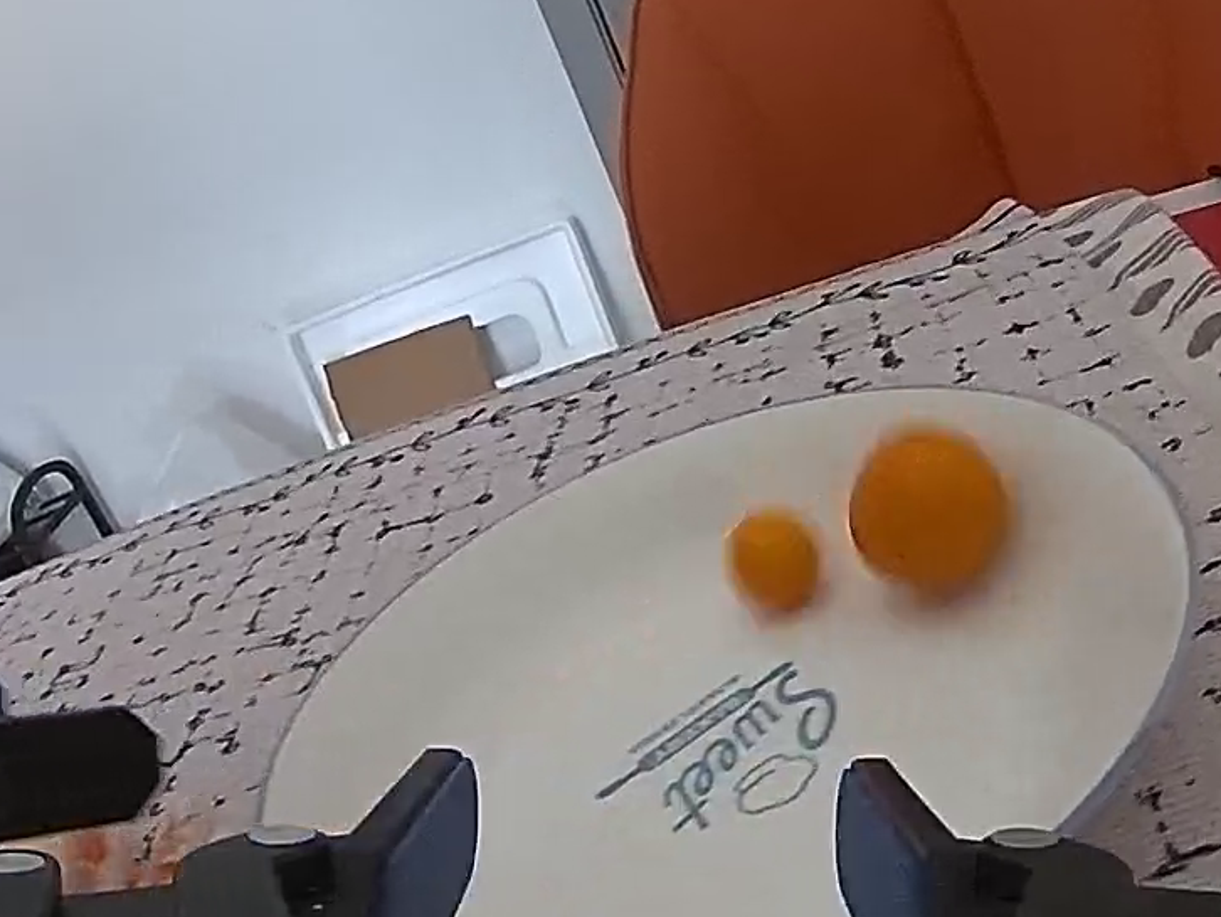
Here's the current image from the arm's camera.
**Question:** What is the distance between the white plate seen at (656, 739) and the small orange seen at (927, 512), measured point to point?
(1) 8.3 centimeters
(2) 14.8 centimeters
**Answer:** 1

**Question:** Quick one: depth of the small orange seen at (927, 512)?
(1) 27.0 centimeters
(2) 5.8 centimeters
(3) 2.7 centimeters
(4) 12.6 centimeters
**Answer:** 1

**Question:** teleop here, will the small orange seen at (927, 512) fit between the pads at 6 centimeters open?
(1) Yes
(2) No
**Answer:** 1

